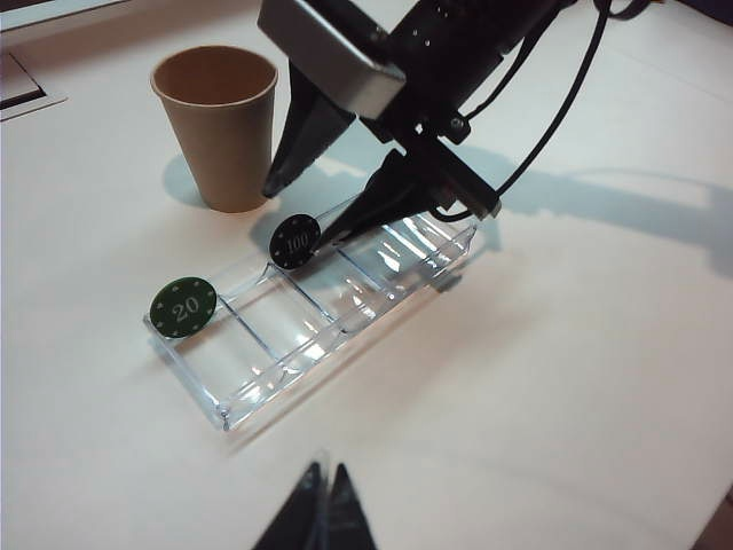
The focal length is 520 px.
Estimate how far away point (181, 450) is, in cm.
26.3
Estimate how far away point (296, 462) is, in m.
0.263
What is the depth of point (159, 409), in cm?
27.7
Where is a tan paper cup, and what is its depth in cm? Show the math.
Position in the image: (214, 91)
Edge pixels: (204, 199), (216, 46)
Size in the image = √((216 − 204)² + (199 − 46)²) = 153 px
True size ≈ 10.2 cm
Depth = focal length × true size ÷ size in the image = 520 × 10.2 ÷ 153 = 34.7 cm
